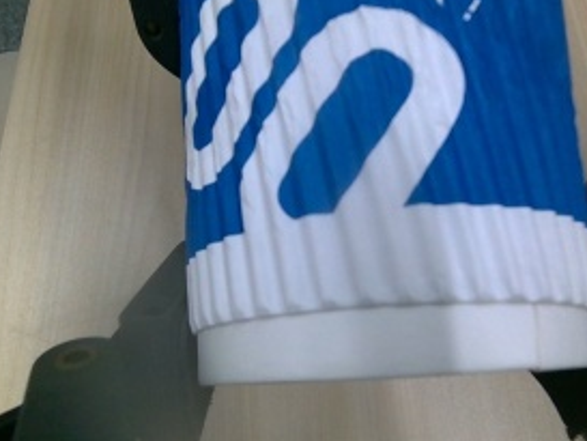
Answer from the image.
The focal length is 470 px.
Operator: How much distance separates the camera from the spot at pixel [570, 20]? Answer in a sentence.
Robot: In this image, the depth of the spot at pixel [570, 20] is roughly 221 millimeters.
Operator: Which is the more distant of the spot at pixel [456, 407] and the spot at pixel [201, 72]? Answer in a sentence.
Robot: Of the spot at pixel [456, 407] and the spot at pixel [201, 72], the one farther from the camera is the spot at pixel [456, 407].
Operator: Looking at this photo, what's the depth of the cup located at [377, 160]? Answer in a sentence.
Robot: The camera sees the cup located at [377, 160] at a depth of 55 millimeters.
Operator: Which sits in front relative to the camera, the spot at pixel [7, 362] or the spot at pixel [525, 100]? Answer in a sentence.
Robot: Comparing the spot at pixel [7, 362] and the spot at pixel [525, 100], the smaller distance from the camera belongs to the spot at pixel [525, 100].
